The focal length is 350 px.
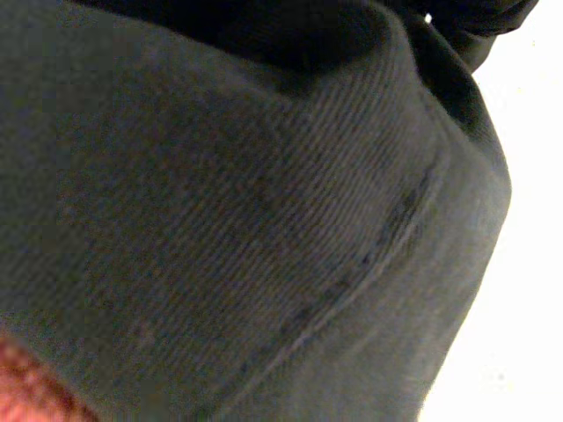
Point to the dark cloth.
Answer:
(221,221)

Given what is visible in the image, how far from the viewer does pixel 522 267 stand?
476mm

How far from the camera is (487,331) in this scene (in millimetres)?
473

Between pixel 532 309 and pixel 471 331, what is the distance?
0.09 m

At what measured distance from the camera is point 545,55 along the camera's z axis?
49.3 cm

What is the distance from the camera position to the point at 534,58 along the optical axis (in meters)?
0.49

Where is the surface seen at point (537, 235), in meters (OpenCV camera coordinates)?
(0.361, 0.038, 0.479)

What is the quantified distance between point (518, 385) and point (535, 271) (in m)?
0.16

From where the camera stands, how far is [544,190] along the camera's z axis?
1.580 ft

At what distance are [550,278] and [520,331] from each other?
0.08 m

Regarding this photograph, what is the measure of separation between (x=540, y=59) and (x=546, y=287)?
0.33m

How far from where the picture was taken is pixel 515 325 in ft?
1.55

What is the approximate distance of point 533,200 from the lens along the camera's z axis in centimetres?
48.1

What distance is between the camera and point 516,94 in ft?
1.61

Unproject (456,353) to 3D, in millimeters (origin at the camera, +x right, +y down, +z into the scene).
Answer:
(244, 201, 473)
